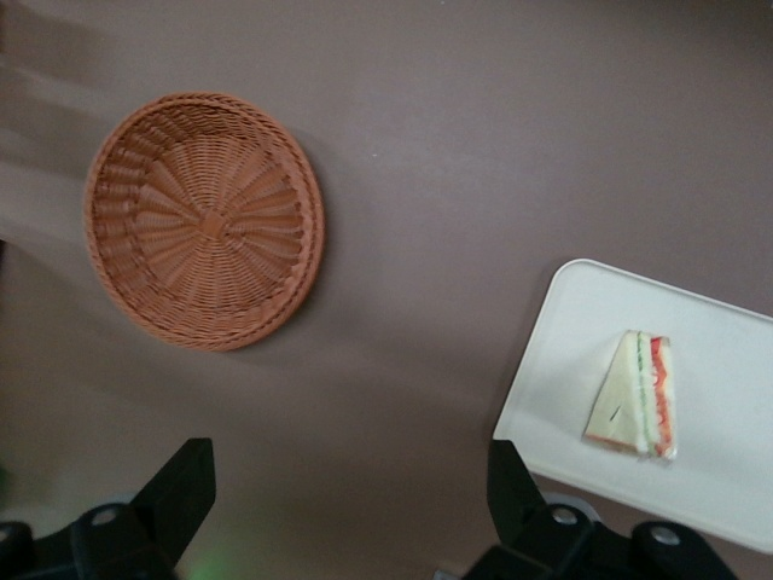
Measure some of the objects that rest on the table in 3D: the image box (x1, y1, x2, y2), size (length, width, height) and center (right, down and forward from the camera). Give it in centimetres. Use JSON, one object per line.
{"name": "brown wicker basket", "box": [85, 93, 324, 350], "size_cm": [28.2, 28.0, 5.8], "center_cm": [-20.9, -7.6, 56.0]}

